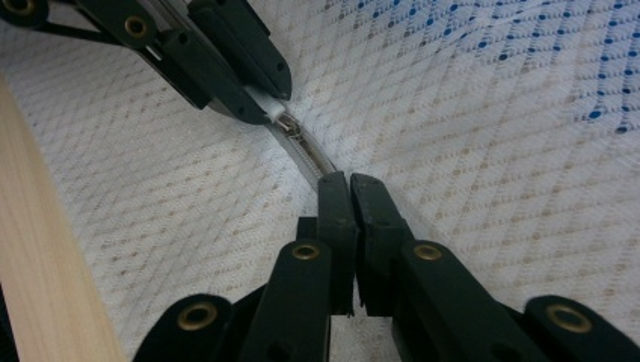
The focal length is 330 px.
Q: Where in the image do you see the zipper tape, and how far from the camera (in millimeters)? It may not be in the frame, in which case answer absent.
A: <305, 159>, 108 mm
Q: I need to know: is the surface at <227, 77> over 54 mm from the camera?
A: Yes
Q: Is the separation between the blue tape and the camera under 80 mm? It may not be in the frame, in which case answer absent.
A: absent
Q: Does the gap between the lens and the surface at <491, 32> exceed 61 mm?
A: Yes
